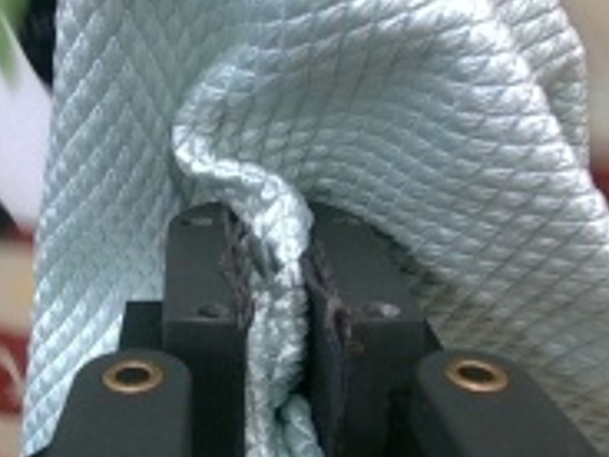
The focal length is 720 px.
- depth to the spot at pixel <551, 190>: 8 centimetres
- distance camera to the light-blue cloth at pixel <299, 44>: 8 centimetres
- the spot at pixel <177, 326> depth (from camera): 7 centimetres
- the spot at pixel <355, 140> z distance from camera: 8 centimetres
